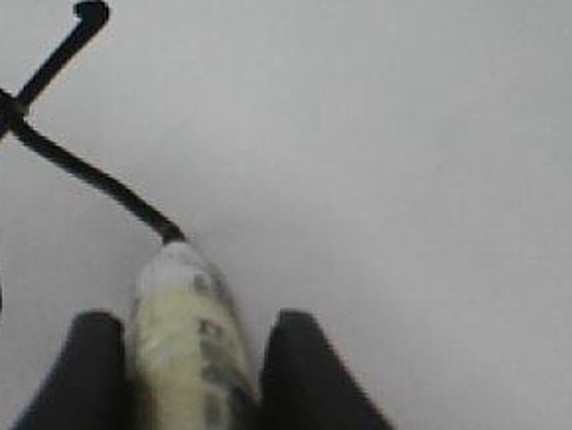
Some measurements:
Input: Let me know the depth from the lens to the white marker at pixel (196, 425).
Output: Around 101 millimetres.
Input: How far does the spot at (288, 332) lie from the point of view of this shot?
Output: Around 111 millimetres.
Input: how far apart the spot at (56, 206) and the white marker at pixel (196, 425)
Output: Around 100 millimetres.
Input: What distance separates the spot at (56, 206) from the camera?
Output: Around 191 millimetres.
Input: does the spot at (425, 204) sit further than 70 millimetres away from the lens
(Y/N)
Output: Y.
